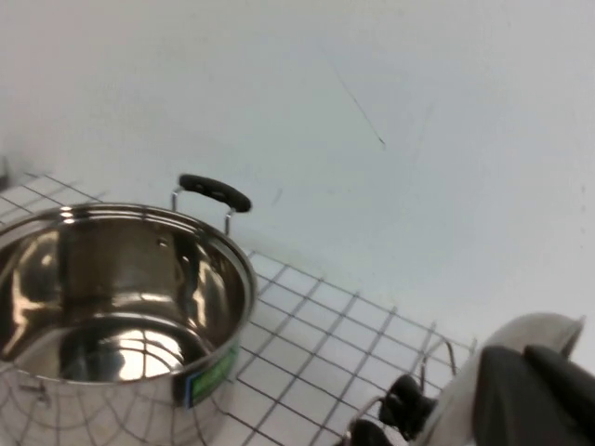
depth check: the spot at pixel (579,20) vs the spot at pixel (368,308), which is farther
The spot at pixel (368,308).
Can you tell if the spot at pixel (321,423) is more than 30 centimeters away from the camera? (Y/N)
Y.
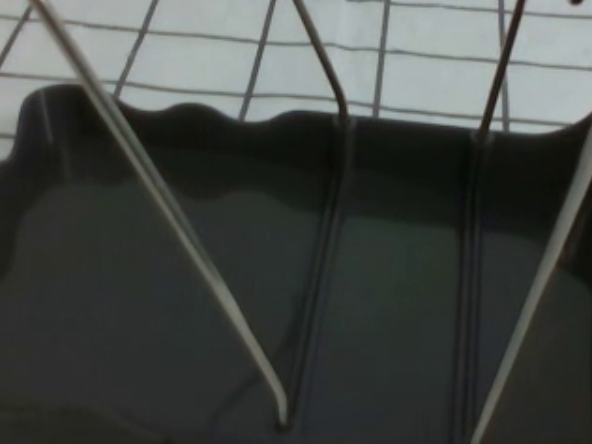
depth check: the spot at pixel (79,311) vs the spot at pixel (205,55), which is farther
The spot at pixel (205,55).
Can you tell if the spot at pixel (214,182) is more than 56 centimeters away from the camera? (Y/N)
N.
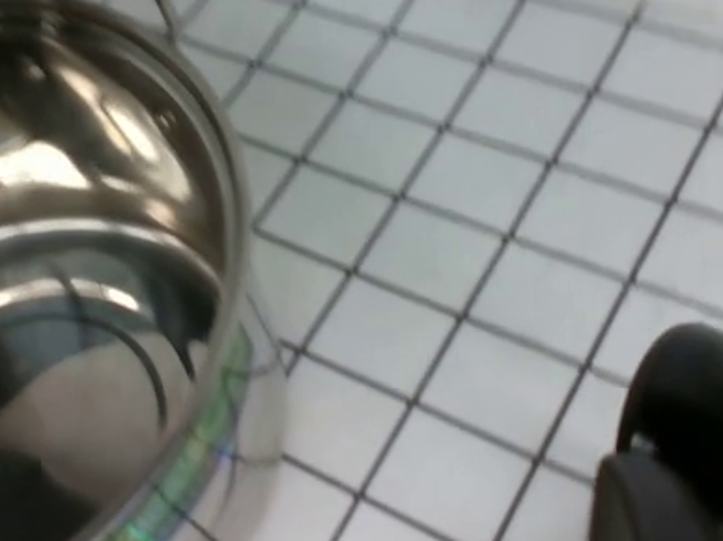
depth check: the spot at pixel (568,129) vs the spot at pixel (197,193), which is farther
The spot at pixel (568,129).
Can you tell if the spot at pixel (0,299) is more than 20 centimeters away from the camera? (Y/N)
Y.
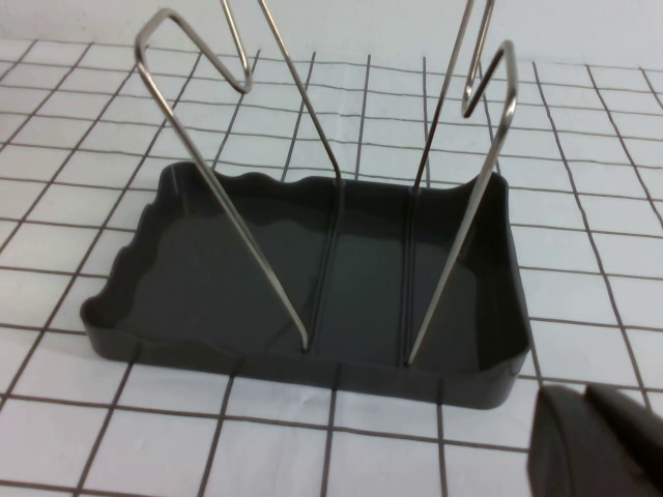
depth check: the spot at pixel (658,302) vs the spot at pixel (21,362), which is farther
The spot at pixel (658,302).
Can you tell if the spot at pixel (544,313) is more than 60 centimeters away from the camera? (Y/N)
N.
